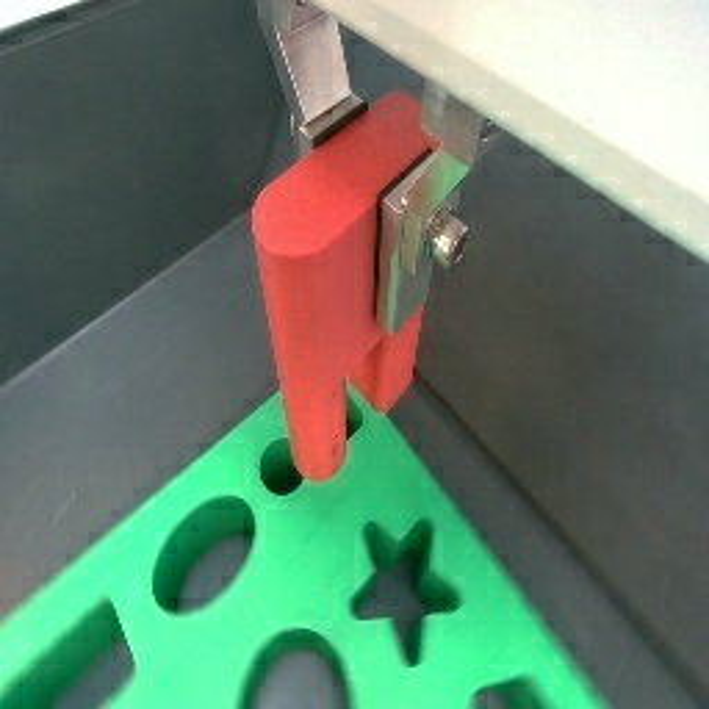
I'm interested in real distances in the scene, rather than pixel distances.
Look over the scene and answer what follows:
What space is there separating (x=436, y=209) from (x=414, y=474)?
0.16m

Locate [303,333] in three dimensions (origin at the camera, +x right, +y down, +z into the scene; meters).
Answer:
(-0.012, -0.004, 0.120)

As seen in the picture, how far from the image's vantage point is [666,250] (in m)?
0.25

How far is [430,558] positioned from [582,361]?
13.9 centimetres

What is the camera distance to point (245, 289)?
14.56 inches

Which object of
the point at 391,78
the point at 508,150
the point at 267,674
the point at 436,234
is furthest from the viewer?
the point at 391,78

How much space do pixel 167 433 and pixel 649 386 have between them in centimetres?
31.5

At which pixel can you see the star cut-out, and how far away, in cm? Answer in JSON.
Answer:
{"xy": [400, 580], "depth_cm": 27.0}

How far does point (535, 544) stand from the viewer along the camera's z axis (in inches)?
11.27

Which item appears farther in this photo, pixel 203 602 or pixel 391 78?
pixel 391 78

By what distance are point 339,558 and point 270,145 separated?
0.974 ft

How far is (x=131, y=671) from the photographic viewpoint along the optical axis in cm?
23.4

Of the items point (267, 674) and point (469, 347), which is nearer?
point (267, 674)

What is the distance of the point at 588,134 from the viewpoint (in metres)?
0.06

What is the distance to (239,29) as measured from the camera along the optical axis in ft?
1.13

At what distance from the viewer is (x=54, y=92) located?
0.28 metres

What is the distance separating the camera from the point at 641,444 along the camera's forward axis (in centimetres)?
25.9

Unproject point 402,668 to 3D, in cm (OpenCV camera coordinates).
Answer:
(2.7, 11.3, 20.6)
